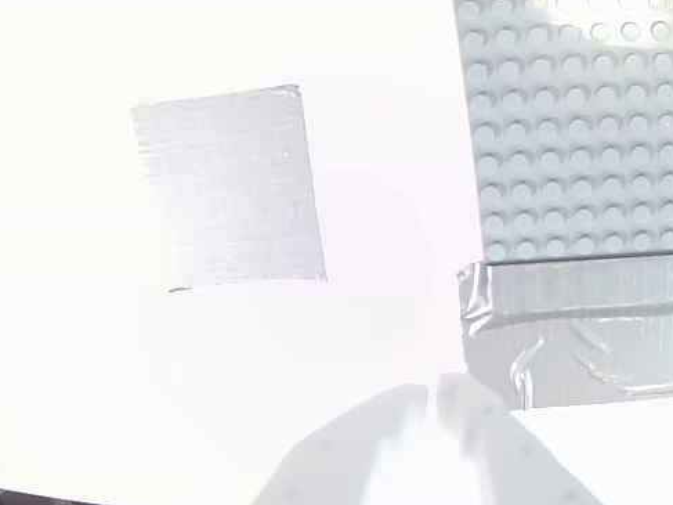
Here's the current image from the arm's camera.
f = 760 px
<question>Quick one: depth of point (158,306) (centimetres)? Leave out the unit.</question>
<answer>23.3</answer>
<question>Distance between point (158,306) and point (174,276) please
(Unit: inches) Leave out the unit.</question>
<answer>0.5</answer>
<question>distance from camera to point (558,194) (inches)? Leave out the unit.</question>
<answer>7.6</answer>
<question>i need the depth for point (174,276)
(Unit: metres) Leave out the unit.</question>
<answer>0.227</answer>
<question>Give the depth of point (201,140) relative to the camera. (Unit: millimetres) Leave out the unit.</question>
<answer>208</answer>
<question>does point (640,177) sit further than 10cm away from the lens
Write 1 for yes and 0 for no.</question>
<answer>1</answer>
